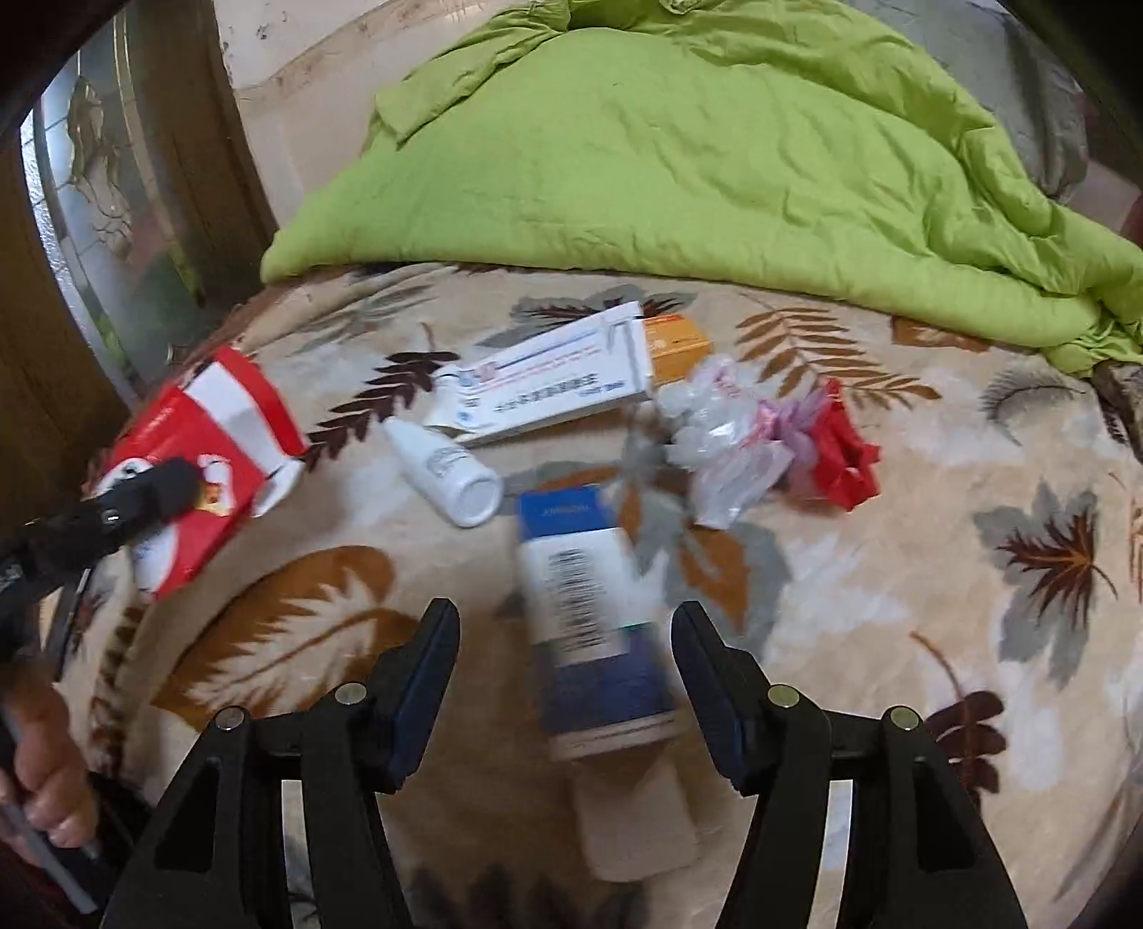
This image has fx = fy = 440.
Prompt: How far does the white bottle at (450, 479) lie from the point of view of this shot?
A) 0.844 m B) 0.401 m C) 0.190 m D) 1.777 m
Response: C

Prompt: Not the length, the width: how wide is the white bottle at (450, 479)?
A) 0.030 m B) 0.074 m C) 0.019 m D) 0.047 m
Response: A

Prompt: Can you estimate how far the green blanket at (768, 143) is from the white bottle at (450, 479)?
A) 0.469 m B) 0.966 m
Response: A

